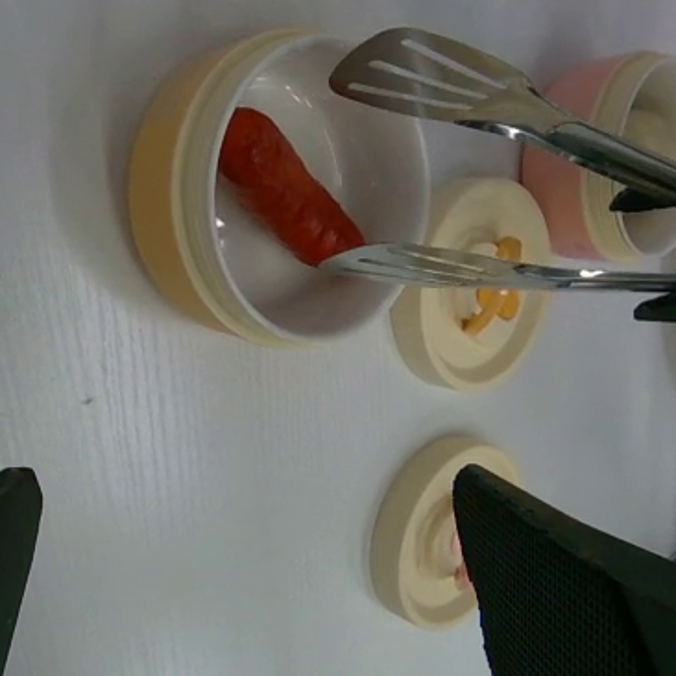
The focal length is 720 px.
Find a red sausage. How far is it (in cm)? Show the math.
Location: (259, 161)
Endpoints: (252, 214), (307, 170)
Apparent size = sqrt((307 - 252)**2 + (214 - 170)**2) = 70 px
Actual size ~ 2.6 cm
Depth = focal length * actual size / apparent size = 720 * 2.6 / 70 = 26.7 cm
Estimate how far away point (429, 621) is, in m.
0.422
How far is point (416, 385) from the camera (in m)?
0.396
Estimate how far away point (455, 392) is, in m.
0.418
